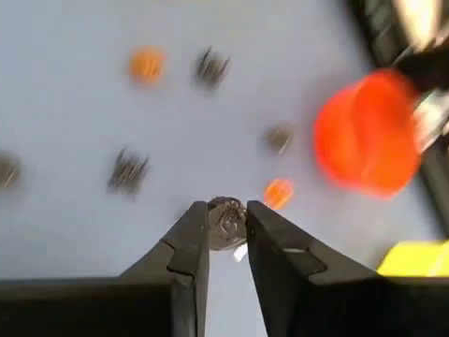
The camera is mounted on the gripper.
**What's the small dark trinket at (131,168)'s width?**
0.9 inches

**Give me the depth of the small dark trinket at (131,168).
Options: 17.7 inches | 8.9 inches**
8.9 inches

